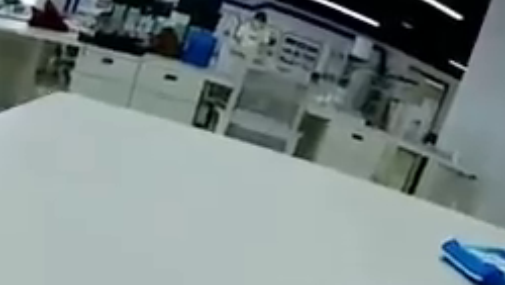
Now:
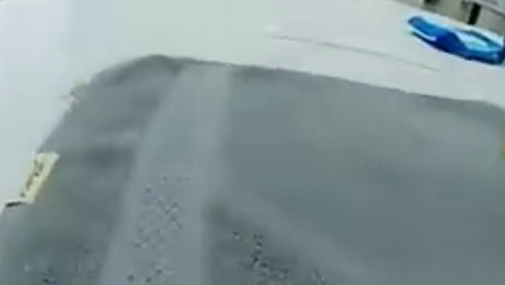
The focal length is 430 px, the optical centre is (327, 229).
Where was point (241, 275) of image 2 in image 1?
out of view
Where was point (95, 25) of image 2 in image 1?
[71, 278]
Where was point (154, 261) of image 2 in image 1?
out of view
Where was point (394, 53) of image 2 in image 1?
out of view
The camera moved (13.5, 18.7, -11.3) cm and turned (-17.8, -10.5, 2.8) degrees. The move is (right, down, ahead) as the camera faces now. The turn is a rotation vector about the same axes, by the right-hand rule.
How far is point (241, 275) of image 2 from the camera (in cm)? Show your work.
Match in image 1: out of view, so can't triangulate
Estimated depth ≈ 16.2 cm
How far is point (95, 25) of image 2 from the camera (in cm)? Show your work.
Match in image 1: (71, 278)
Lens distortion: too large to triangulate
Estimated depth ≈ 39.2 cm
